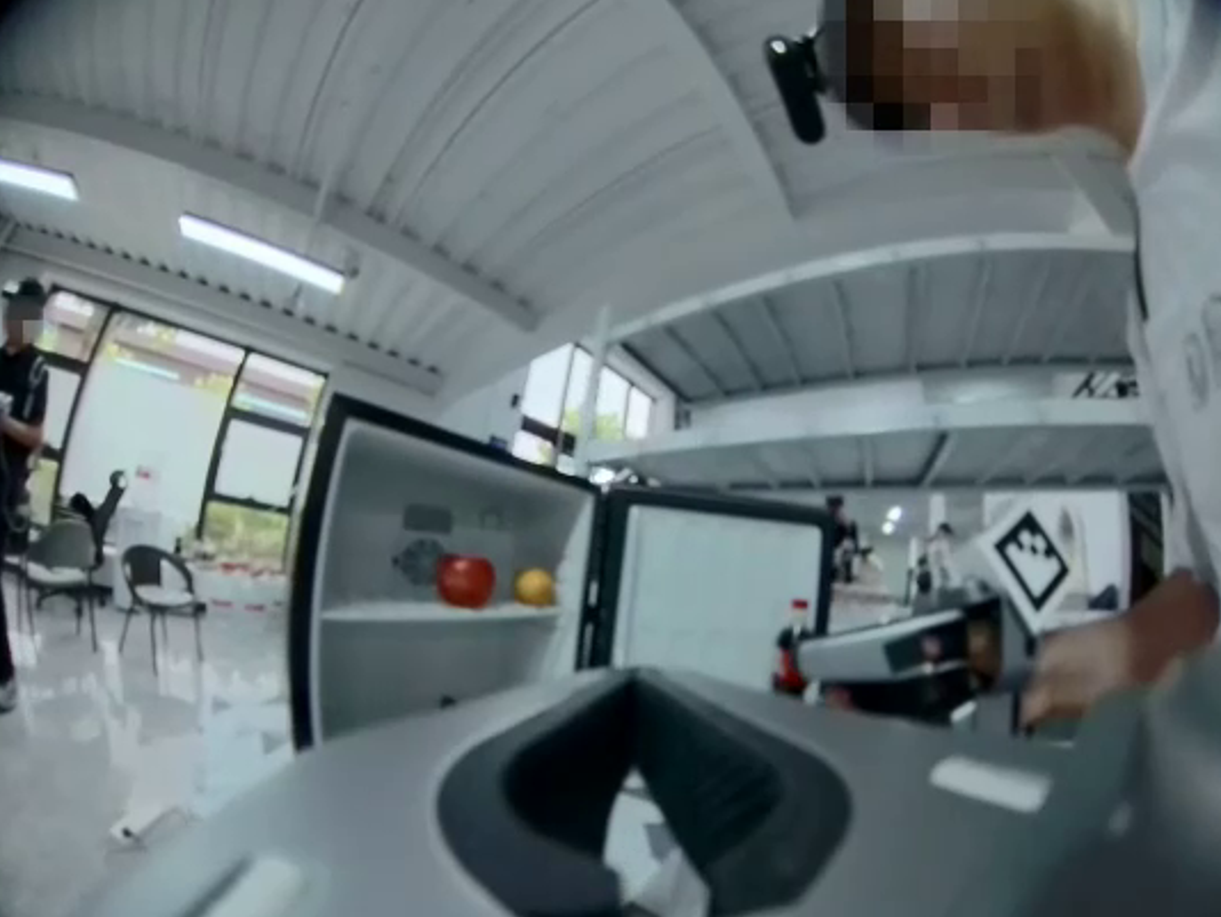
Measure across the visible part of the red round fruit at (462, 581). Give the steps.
Real size ≈ 7.6 cm
Opposite edges: (437, 581), (495, 581)
Size in the image = 495 - 437 = 58 px
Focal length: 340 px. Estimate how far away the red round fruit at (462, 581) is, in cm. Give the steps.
Distance from the camera = focal length × real size / size in the image = 340 × 7.6 / 58 = 44.6 cm
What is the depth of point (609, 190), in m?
1.422
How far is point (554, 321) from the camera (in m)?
2.420
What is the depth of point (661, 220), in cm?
158.6
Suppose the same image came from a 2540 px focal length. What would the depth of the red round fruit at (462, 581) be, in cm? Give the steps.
Distance from the camera = focal length × real size / size in the image = 2540 × 7.6 / 58 = 332.8 cm
